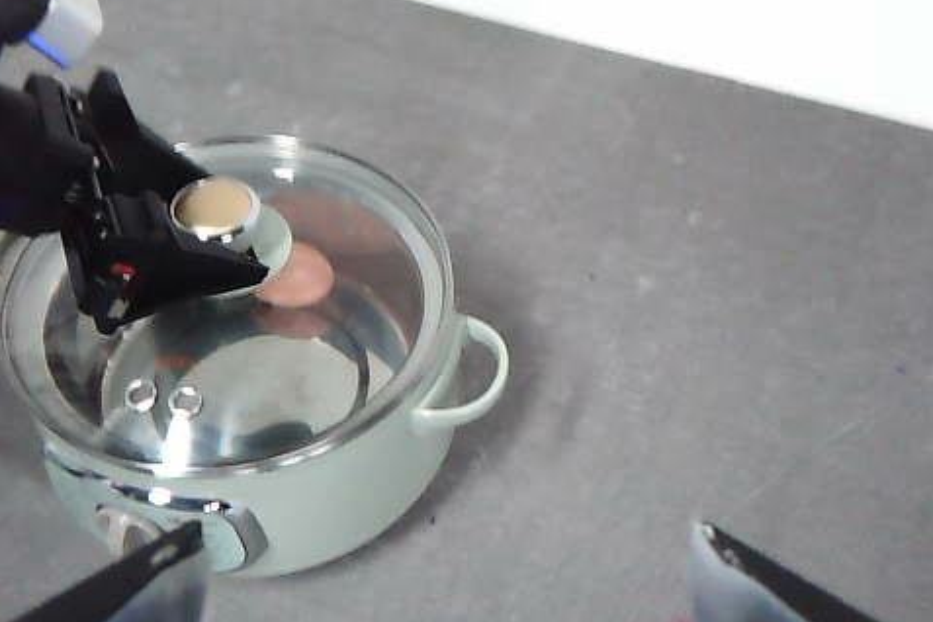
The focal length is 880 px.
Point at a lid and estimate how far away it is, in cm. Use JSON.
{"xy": [237, 384], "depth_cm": 56.1}
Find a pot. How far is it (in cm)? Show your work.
Pixel: (315, 474)
Endpoints: (54, 485), (443, 237)
Size in pixels = √((443 - 54)² + (485 - 237)²) = 461 px
Actual size ≈ 24.4 cm
Depth = focal length × actual size / size in pixels = 880 × 24.4 / 461 = 46.6 cm
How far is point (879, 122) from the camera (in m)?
0.779
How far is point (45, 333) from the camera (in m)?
0.475
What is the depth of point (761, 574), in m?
0.110
